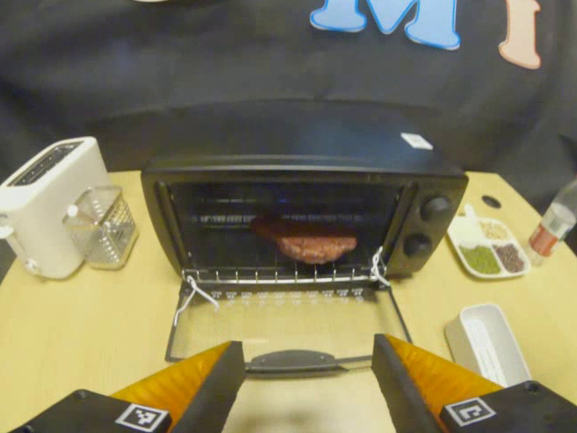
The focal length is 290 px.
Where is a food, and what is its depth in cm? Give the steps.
Position in the image: (313, 243)
Endpoints: (256, 234), (352, 250)
Apparent size = √((352 - 256)² + (250 - 234)²) = 97 px
Actual size ≈ 11.6 cm
Depth = focal length · actual size / apparent size = 290 · 11.6 / 97 = 34.7 cm
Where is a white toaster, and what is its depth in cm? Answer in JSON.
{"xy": [73, 168], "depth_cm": 33.5}
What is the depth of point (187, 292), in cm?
32.8
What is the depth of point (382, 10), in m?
0.411
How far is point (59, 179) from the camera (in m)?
0.302
